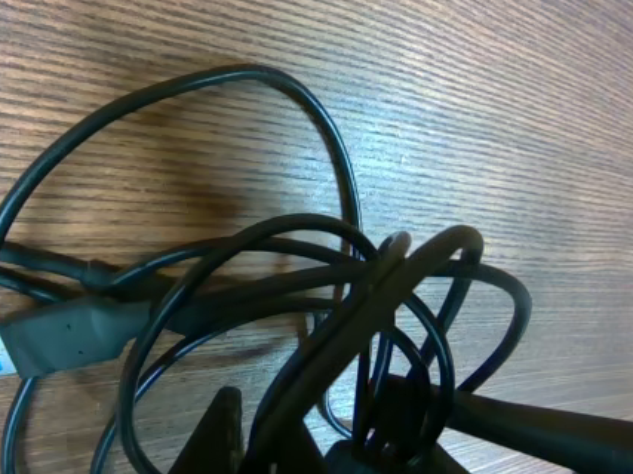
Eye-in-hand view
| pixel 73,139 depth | 10 centimeters |
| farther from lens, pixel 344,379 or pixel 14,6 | pixel 344,379 |
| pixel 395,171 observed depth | 16 centimeters |
